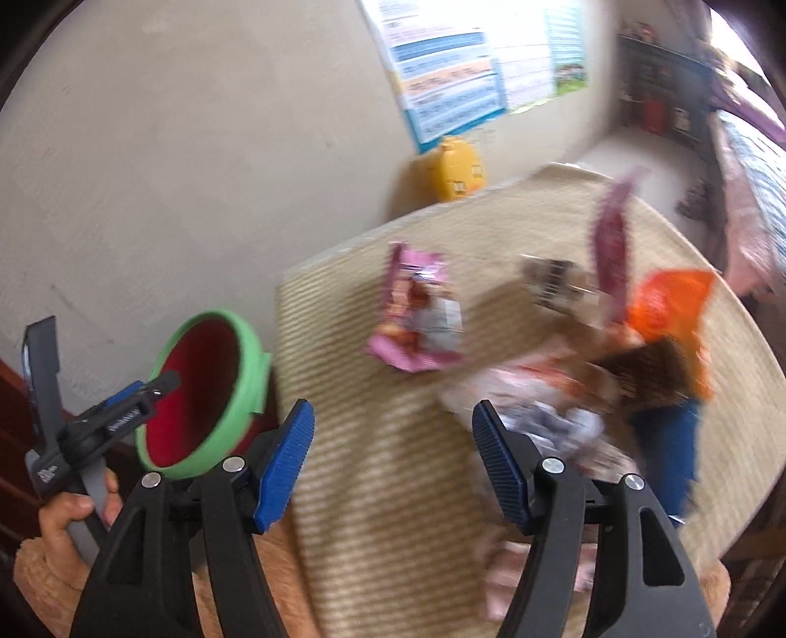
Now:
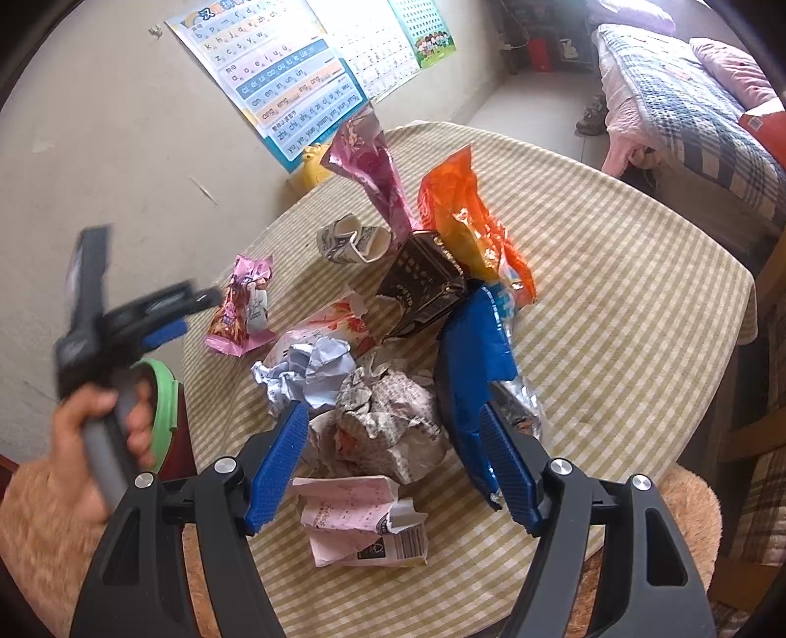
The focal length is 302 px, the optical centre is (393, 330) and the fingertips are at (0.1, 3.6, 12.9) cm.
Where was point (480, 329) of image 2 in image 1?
[692, 438]
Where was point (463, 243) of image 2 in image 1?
[694, 359]
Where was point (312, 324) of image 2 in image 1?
[522, 370]
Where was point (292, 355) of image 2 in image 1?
[532, 415]
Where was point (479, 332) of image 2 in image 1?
[691, 440]
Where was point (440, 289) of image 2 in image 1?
[676, 396]
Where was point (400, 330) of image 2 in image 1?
[617, 408]
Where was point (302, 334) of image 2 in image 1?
[515, 380]
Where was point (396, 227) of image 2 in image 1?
[616, 301]
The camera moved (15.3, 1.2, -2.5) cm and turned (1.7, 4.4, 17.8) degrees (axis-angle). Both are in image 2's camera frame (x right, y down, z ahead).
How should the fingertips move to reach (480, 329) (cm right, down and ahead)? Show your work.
Same point in image 1: (692, 438)
Lens distortion: too large to triangulate
Depth by eye ~ 15.5 cm
Right of the camera = (x - centre x) * depth / focal length = (480 - 393) * 15.5 / 302 = 4.5 cm
Down from the camera = (y - centre y) * depth / focal length = (329 - 330) * 15.5 / 302 = -0.1 cm
From the fingertips = (right, down, depth) - fingertips = (4.5, -0.1, 15.5) - (0.1, 3.6, 12.9) = (4.4, -3.7, 2.6) cm
Between the fingers? no
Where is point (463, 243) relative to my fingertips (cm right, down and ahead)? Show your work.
Same point in image 1: (694, 359)
Lens distortion: too large to triangulate
Depth by eye ~ 16.7 cm
Right of the camera ~ 4.1 cm
Down from the camera ~ -5.1 cm
From the fingertips = (right, down, depth) - fingertips = (4.1, -5.1, 16.7) - (0.1, 3.6, 12.9) = (4.0, -8.7, 3.8) cm
Between the fingers? no
